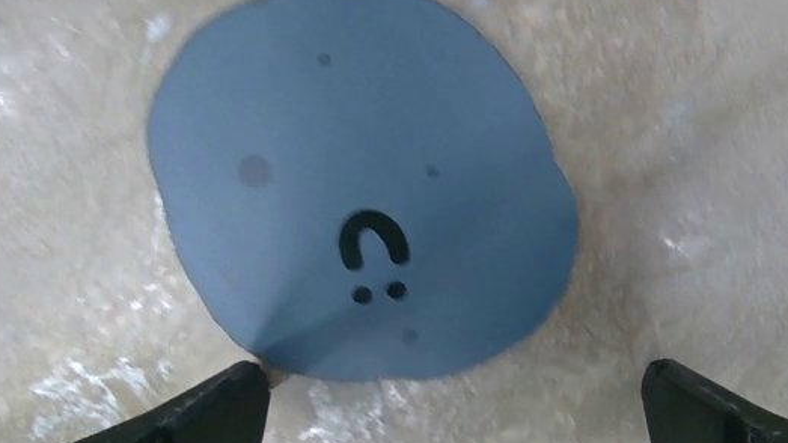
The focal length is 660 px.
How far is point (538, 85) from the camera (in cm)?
12.8
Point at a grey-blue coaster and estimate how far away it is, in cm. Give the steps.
Pixel: (366, 195)
Endpoints: (176, 245), (542, 123)
Span in the image = √((542 - 176)² + (245 - 123)²) = 386 px
Real span ≈ 8.2 cm
Distance = focal length · real span / span in the image = 660 · 8.2 / 386 = 14.0 cm
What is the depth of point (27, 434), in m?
0.160
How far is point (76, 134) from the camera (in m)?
0.132
